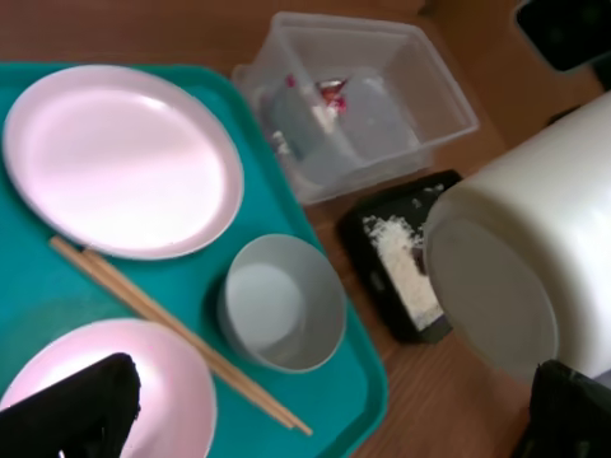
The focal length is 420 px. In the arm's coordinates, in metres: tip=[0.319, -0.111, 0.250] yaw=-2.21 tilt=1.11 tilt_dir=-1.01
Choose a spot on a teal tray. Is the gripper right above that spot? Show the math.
Teal tray: at (12, 298)
Where the gripper would land: (103, 437)
Error right in the picture ≈ -0.078 m
Error up in the picture ≈ 0.080 m
Picture right, in the arm's axes = (cos(yaw), sin(yaw)) = (cos(-2.21), sin(-2.21)) = (-0.597, -0.803)
Picture up, in the arm's axes = (-sin(yaw), cos(yaw)) = (0.803, -0.597)
Move = error right × picture right + error up × picture up = -0.078 × (-0.597, -0.803) + 0.080 × (0.803, -0.597) = (0.111, 0.015) m
Target = tip + move = (0.319, -0.111) + (0.111, 0.015) = (0.430, -0.096) m
Distance to move = √(0.111² + 0.015²) = 0.112 m
Lined up (within 0.02 m)? 0.112 ≥ 0.02, so no
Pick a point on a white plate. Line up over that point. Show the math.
White plate: at (125, 167)
Where the gripper would land: (103, 437)
Error right in the picture ≈ -0.040 m, ignoring height (the point only appears right of the landing spot because of the viewpoint)
Error up in the picture ≈ 0.207 m
Picture right, in the arm's axes = (cos(yaw), sin(yaw)) = (cos(-2.21), sin(-2.21)) = (-0.597, -0.803)
Picture up, in the arm's axes = (-sin(yaw), cos(yaw)) = (0.803, -0.597)
Move = error right × picture right + error up × picture up = -0.040 × (-0.597, -0.803) + 0.207 × (0.803, -0.597) = (0.190, -0.091) m
Target = tip + move = (0.319, -0.111) + (0.190, -0.091) = (0.509, -0.202) m
Distance to move = √(0.190² + (-0.091)²) = 0.211 m
Lined up before the move (within 0.02 m)? 0.211 ≥ 0.02, so no
